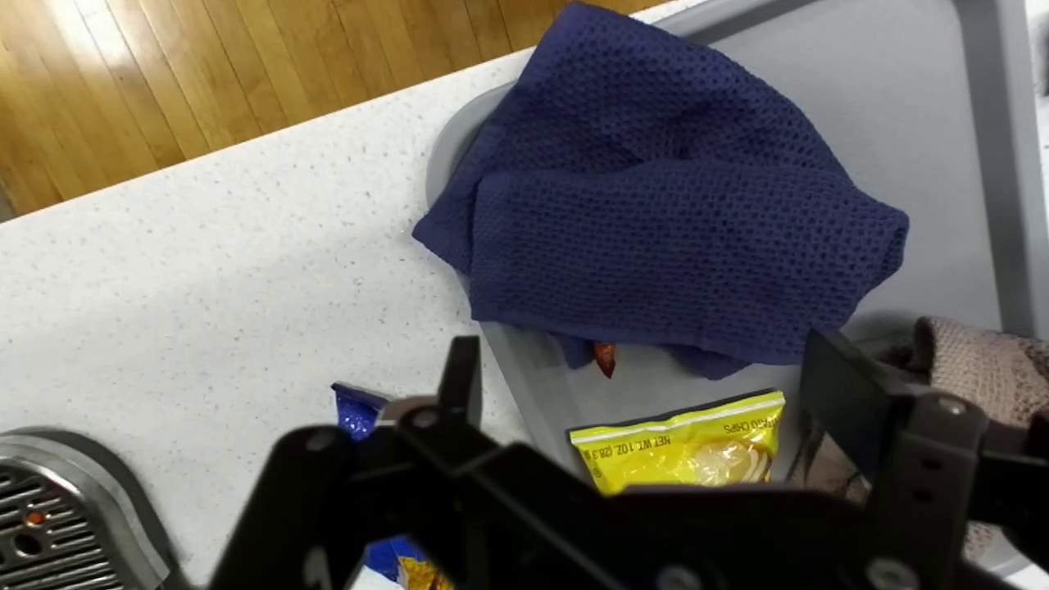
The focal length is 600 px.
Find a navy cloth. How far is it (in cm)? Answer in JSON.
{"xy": [650, 218], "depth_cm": 28.6}
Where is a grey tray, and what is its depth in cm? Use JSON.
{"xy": [901, 70], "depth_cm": 30.6}
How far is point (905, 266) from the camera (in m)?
0.342
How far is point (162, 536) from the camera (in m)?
0.438
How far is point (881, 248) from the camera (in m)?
0.264
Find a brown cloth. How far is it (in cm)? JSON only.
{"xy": [978, 363], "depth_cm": 29.1}
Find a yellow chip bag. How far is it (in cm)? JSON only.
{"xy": [705, 447], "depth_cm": 35.9}
